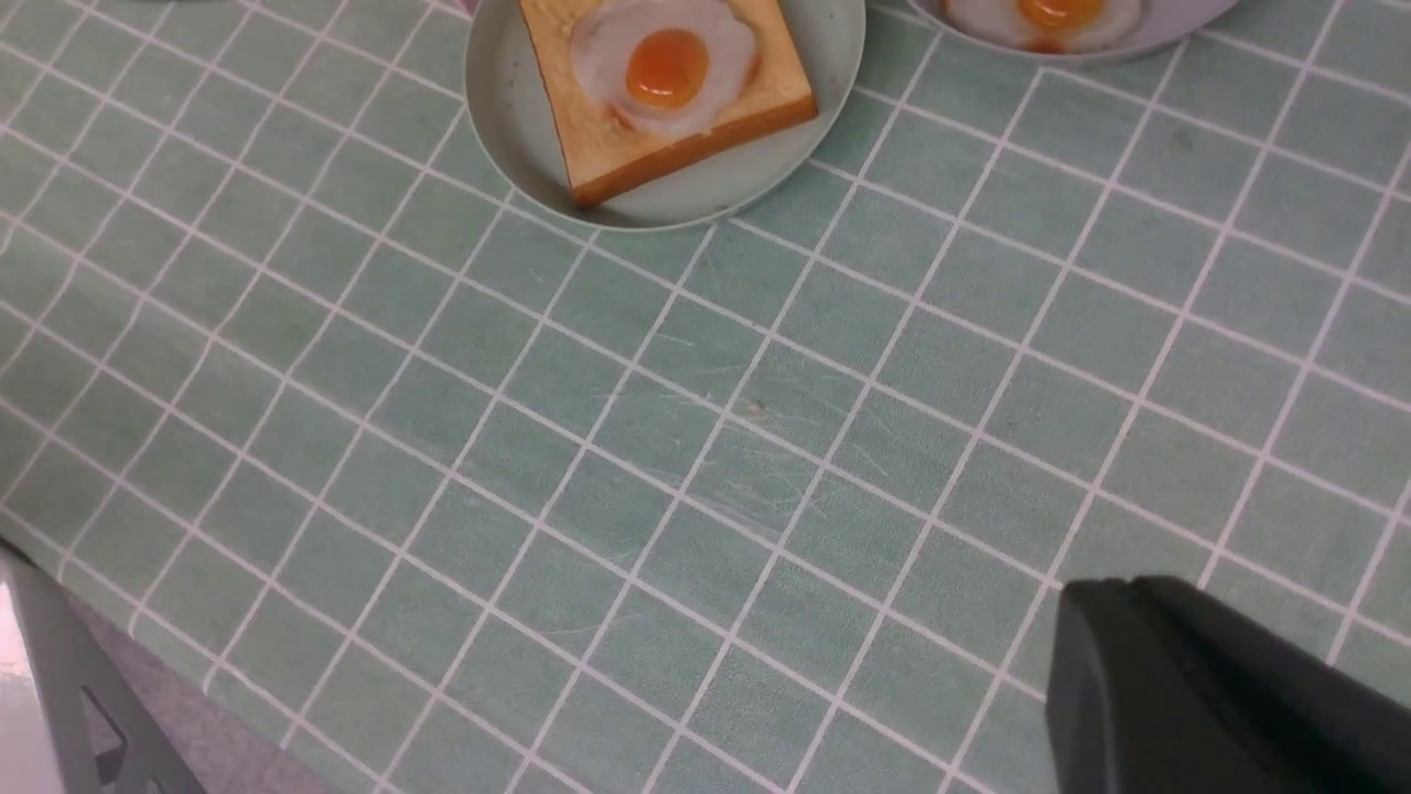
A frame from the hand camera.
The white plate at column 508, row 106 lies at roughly 489 mm from the camera.
